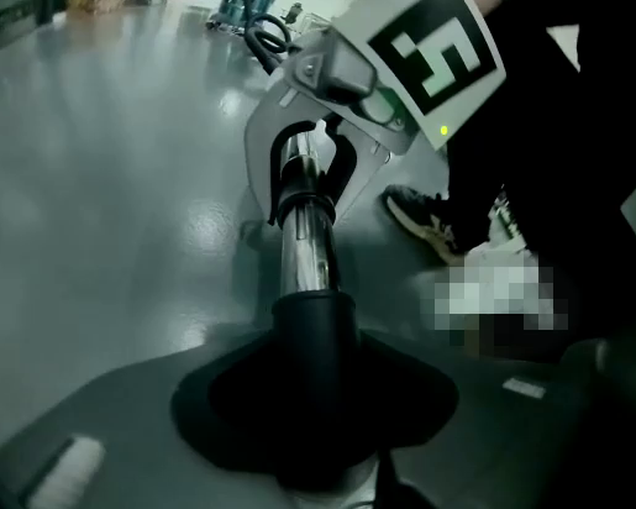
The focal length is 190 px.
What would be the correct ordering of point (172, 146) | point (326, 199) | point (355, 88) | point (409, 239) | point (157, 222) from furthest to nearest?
point (409, 239) > point (172, 146) > point (157, 222) > point (326, 199) > point (355, 88)

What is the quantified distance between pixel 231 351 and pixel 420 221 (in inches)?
18.22

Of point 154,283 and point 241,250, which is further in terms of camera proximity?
point 241,250

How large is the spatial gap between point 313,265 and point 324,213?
0.149 feet

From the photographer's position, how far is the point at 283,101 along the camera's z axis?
95 millimetres

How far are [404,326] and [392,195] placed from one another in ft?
0.989

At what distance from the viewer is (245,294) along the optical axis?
0.198 meters

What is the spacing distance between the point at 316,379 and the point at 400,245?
1.276 feet

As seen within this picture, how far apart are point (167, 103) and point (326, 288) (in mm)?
469

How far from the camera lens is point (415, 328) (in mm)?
317

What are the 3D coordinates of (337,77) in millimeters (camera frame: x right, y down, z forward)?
(10, -87, 68)

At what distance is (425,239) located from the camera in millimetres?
461

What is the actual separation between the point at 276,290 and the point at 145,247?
0.156 meters

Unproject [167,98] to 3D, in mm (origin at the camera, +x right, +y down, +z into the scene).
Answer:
(-320, -324, 246)

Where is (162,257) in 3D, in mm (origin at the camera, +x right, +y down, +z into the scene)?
(-166, 6, 164)

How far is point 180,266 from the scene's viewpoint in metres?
0.173

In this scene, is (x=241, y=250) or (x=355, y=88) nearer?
(x=355, y=88)

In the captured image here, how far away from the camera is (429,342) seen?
12.67 inches

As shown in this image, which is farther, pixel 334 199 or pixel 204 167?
pixel 204 167

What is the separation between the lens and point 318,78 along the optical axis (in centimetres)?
7.7

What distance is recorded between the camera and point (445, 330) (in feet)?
1.201

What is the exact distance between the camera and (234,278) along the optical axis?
0.650 feet

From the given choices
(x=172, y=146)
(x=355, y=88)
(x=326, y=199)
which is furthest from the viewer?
(x=172, y=146)
